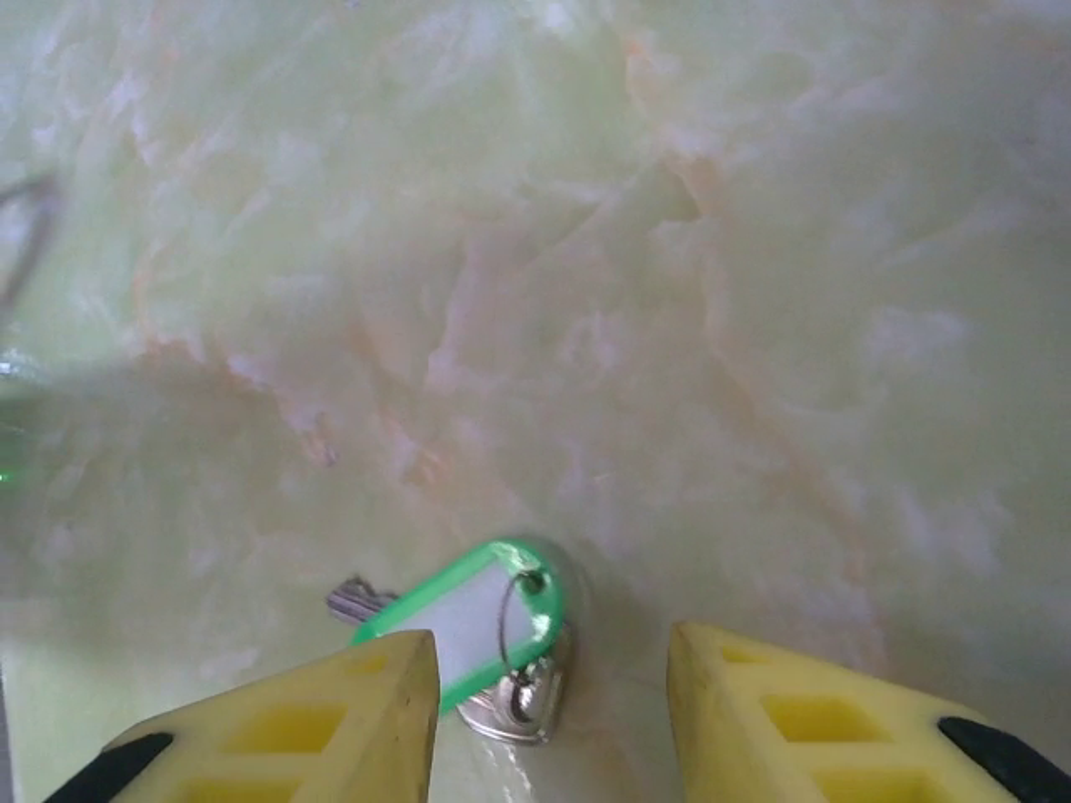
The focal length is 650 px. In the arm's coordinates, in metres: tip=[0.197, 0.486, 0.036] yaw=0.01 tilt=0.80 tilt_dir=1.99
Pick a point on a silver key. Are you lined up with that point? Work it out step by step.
Silver key: pixel (514, 711)
Going straight down, the gripper lands at: (598, 646)
Offset right in the picture: about -0.016 m
Offset up in the picture: about -0.011 m
Picture right, in the arm's axes = (cos(yaw), sin(yaw)) = (cos(0.01), sin(0.01)) = (1.000, 0.010)
Picture up, in the arm's axes = (-sin(yaw), cos(yaw)) = (-0.010, 1.000)
Move = offset right * picture right + offset up * picture up = -0.016 * (1.000, 0.010) + (-0.011) * (-0.010, 1.000) = (-0.016, -0.011) m
Goal = tip + move = (0.197, 0.486) + (-0.016, -0.011) = (0.181, 0.475) m
Distance to move = sqrt((-0.016)^2 + (-0.011)^2) = 0.019 m
Lined up (within 0.02 m)? 0.019 < 0.02, so yes
